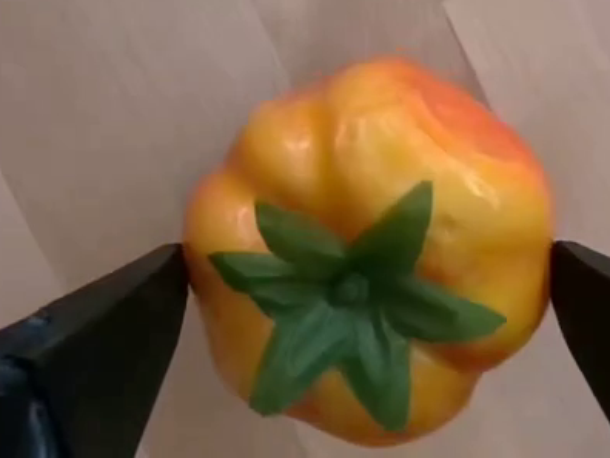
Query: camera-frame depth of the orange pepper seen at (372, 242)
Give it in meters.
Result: Looks like 0.090 metres.
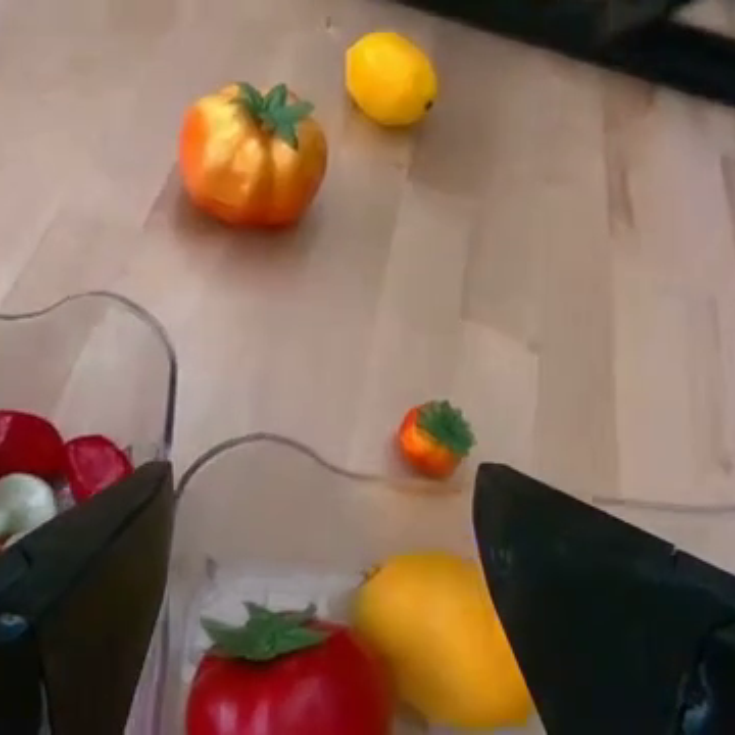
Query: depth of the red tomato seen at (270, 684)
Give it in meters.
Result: Looks like 0.202 metres.
